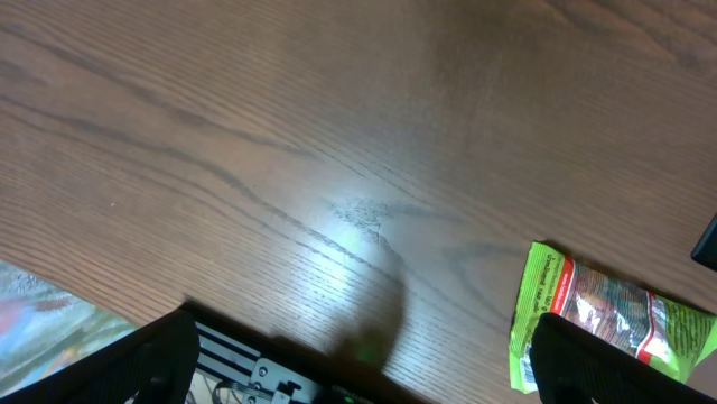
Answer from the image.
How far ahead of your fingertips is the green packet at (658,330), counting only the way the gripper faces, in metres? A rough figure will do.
0.14 metres
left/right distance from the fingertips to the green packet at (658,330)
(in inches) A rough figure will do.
right by 9 inches
